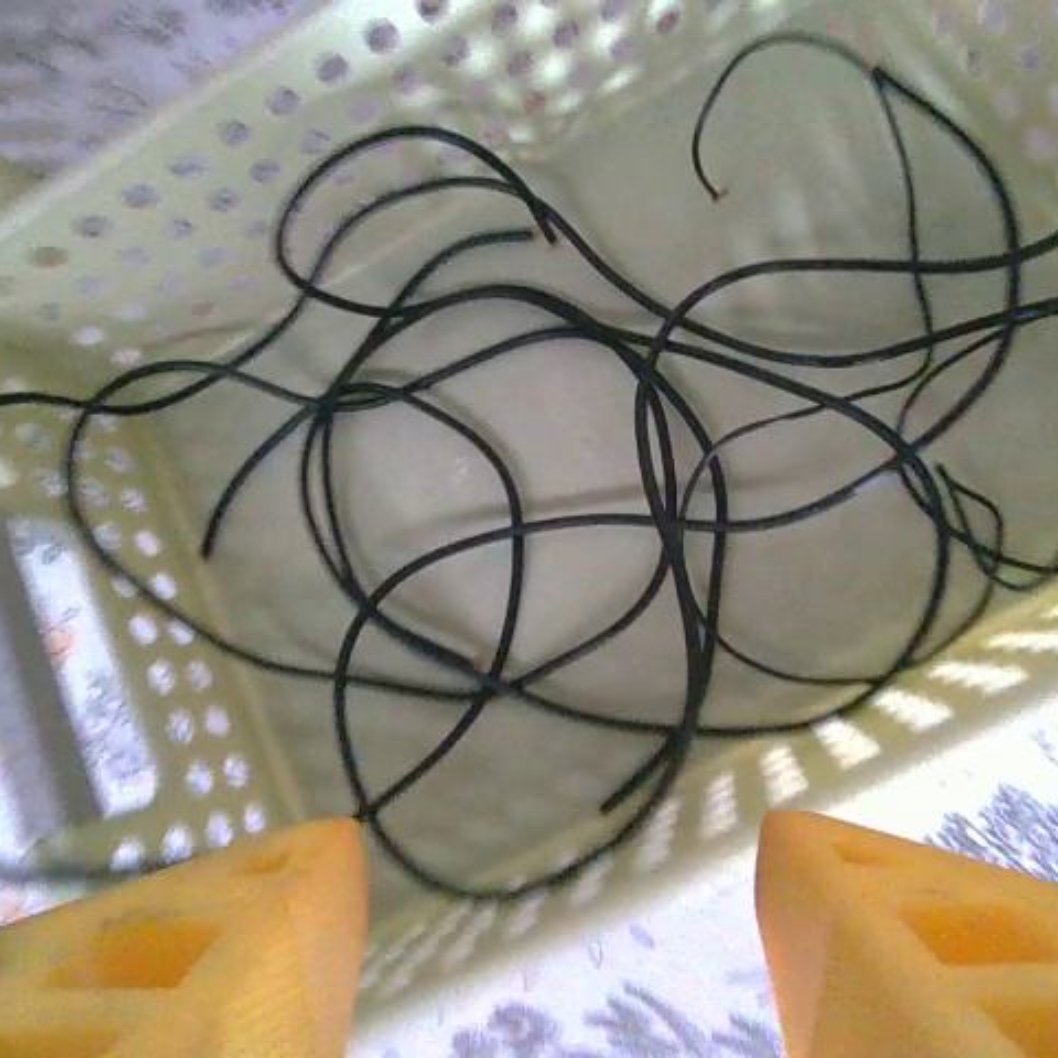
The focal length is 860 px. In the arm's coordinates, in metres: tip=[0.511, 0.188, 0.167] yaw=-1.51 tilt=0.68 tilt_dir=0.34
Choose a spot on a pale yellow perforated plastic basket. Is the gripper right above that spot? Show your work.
Pale yellow perforated plastic basket: pixel (135, 258)
Going straight down, the gripper lands at: (675, 771)
Error right in the picture: about -0.139 m
Error up in the picture: about 0.142 m
Picture right, in the arm's axes = (cos(yaw), sin(yaw)) = (cos(-1.51), sin(-1.51)) = (0.061, -0.998)
Picture up, in the arm's axes = (-sin(yaw), cos(yaw)) = (0.998, 0.061)
Move = error right * picture right + error up * picture up = -0.139 * (0.061, -0.998) + 0.142 * (0.998, 0.061) = (0.133, 0.147) m
Target = tip + move = (0.511, 0.188) + (0.133, 0.147) = (0.644, 0.335) m
Distance to move = sqrt(0.133^2 + 0.147^2) = 0.198 m
Lined up (within 0.02 m)? 0.198 >= 0.02, so no
